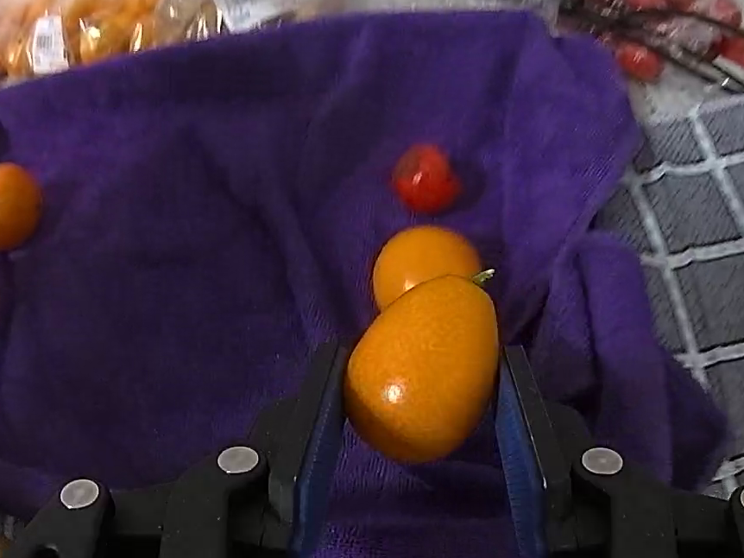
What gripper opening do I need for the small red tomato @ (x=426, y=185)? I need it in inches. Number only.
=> 0.8
